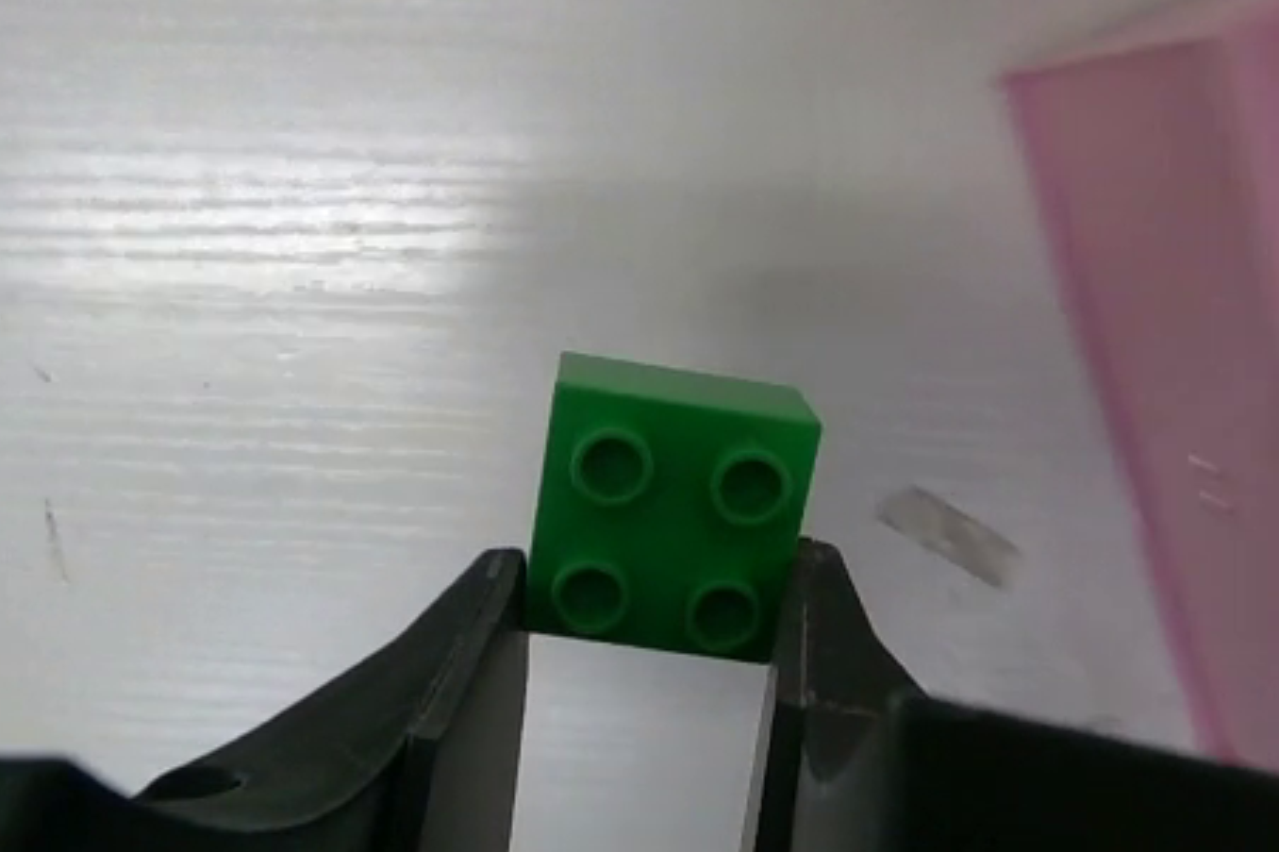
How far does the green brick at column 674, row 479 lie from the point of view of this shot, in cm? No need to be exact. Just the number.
13
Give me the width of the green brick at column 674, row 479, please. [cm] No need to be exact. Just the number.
3
